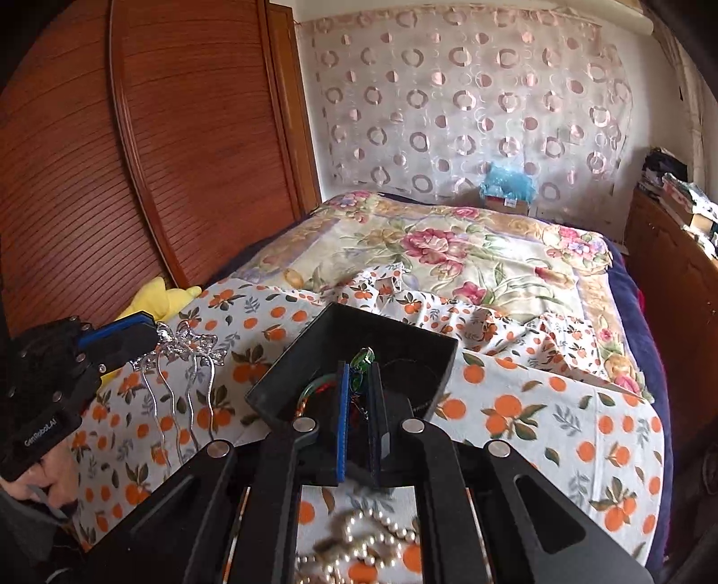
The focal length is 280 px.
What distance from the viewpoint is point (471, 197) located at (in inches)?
69.31

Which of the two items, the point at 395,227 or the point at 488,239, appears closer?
the point at 488,239

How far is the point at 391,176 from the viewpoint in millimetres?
1938

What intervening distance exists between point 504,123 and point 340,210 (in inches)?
49.86

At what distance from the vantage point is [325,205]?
1343mm

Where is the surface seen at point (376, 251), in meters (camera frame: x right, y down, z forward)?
(0.068, -0.188, 1.003)

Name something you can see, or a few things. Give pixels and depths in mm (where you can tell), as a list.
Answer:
- pearl necklace [359,539]
- green-stone chain necklace [361,360]
- silver hair comb [189,360]
- black open box [418,344]: 236 mm

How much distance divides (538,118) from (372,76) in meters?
1.165

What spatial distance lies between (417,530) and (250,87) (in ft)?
4.404

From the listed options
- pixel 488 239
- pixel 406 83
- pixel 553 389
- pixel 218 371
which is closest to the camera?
pixel 553 389

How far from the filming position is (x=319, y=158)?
2079mm

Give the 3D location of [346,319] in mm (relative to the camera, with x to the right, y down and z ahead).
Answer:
(-11, 16, 269)

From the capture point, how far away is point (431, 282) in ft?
2.703

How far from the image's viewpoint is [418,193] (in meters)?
1.935

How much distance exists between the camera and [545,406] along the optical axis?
8.05 inches

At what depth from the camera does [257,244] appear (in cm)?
104.7

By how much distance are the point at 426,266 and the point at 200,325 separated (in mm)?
724

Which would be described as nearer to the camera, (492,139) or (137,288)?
(137,288)
